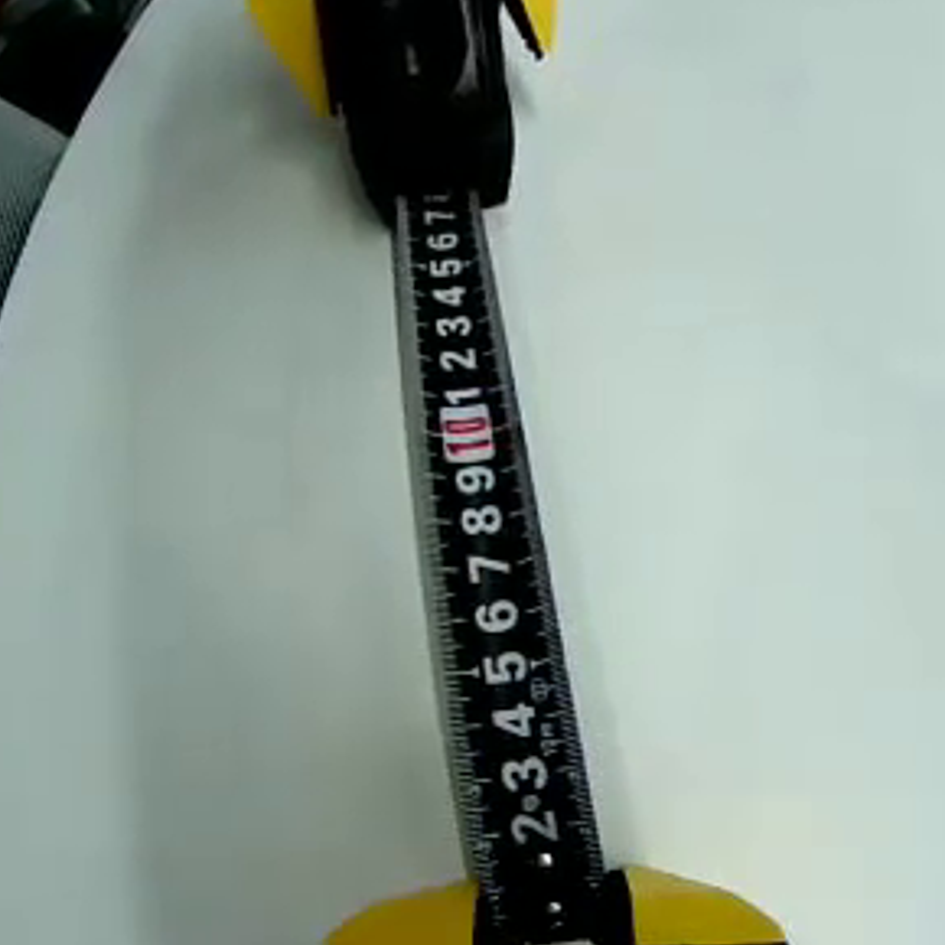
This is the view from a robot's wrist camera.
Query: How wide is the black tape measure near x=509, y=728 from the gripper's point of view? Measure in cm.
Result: 2.4 centimetres
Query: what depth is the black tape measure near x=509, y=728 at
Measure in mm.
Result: 124 millimetres
